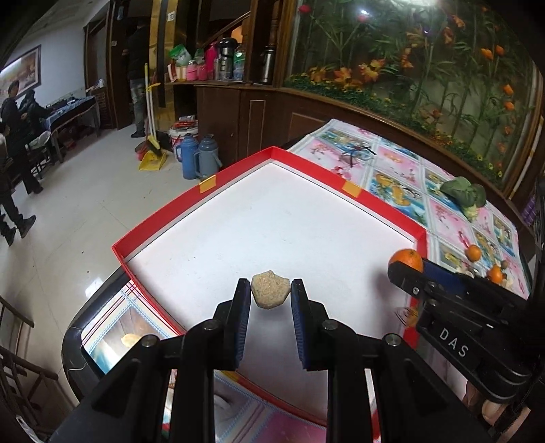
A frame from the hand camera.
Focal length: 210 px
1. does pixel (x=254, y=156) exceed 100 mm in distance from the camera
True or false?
true
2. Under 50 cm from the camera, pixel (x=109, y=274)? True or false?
false
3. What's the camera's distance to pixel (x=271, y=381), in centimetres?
12.3 cm
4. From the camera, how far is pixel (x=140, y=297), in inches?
5.9 in
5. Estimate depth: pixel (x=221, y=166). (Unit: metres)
1.521 m
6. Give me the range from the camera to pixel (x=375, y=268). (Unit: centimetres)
20.7 cm
